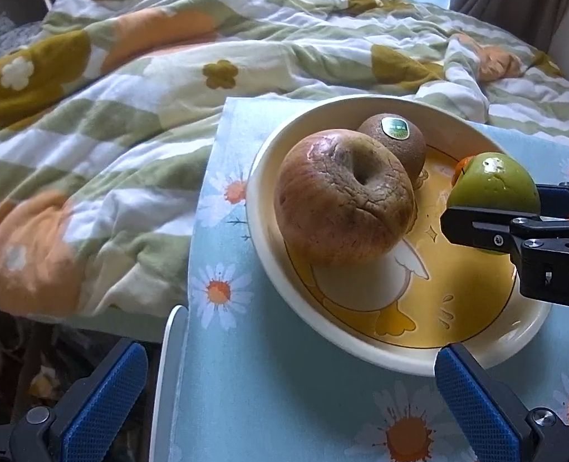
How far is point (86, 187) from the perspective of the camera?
18.85 inches

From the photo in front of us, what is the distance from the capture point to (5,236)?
1.361 ft

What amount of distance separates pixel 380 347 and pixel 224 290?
9.0 centimetres

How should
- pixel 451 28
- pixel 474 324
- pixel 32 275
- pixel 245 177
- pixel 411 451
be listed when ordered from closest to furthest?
pixel 411 451
pixel 474 324
pixel 245 177
pixel 32 275
pixel 451 28

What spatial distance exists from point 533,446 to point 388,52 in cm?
71.2

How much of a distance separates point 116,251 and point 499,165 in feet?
1.372

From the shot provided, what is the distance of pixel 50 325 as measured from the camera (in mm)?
569

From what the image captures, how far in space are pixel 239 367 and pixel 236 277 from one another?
2.03 inches

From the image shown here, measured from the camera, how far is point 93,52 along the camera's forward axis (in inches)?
21.59

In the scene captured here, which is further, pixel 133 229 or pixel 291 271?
pixel 133 229

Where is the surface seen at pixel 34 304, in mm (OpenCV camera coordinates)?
(-375, 106, 406)

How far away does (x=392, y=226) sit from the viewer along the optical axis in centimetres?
14.8

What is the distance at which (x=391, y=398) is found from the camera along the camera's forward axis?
6.15 inches

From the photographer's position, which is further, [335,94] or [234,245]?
[335,94]

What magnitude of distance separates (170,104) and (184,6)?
0.273 m

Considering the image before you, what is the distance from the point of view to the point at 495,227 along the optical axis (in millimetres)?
131

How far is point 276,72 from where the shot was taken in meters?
0.591

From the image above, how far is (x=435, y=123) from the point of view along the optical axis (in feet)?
0.779

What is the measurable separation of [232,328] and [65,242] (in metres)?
0.370

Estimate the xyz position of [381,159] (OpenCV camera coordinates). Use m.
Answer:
(0.047, -0.035, 0.160)

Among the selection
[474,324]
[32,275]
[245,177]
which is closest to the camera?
[474,324]

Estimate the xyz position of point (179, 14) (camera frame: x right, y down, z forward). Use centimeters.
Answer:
(-22.5, -46.2, 60.2)
